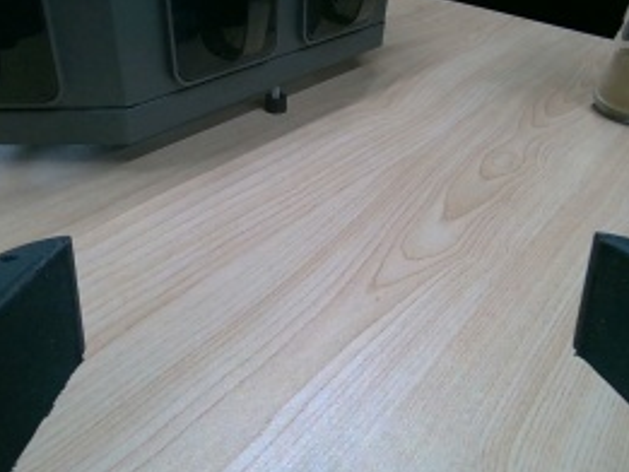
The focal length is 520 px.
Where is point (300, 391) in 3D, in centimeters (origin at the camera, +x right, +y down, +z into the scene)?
(-0.6, 5.8, 19.6)

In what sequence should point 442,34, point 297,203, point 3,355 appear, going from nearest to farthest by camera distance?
point 3,355 < point 297,203 < point 442,34

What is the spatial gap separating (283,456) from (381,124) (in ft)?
0.928

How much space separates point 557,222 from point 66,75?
0.287 m

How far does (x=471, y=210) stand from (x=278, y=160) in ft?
0.400

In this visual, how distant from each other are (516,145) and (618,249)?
12.97 inches

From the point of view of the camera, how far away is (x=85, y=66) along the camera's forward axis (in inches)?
10.28

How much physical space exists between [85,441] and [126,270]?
0.283 feet

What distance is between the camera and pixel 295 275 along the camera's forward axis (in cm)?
24.9

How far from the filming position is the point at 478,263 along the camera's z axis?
27.4 cm

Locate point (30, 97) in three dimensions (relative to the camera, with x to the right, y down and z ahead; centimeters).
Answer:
(-15.2, -7.4, 26.5)

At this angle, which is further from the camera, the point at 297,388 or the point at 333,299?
the point at 333,299

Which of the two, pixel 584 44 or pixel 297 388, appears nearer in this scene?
pixel 297 388

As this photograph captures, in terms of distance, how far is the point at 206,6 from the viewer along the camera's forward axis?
0.956 ft

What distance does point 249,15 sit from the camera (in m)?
0.296

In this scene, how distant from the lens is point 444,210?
1.022 feet

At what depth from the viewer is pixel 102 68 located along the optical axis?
0.859 feet

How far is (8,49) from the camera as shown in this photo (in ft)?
0.814

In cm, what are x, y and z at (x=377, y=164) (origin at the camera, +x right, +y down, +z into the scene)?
(4.0, -4.7, 34.8)

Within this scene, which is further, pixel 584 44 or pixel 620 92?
pixel 584 44

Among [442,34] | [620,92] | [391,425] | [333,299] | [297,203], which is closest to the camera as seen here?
[391,425]

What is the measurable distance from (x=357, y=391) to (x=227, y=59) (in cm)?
21.4

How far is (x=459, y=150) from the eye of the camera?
380 mm
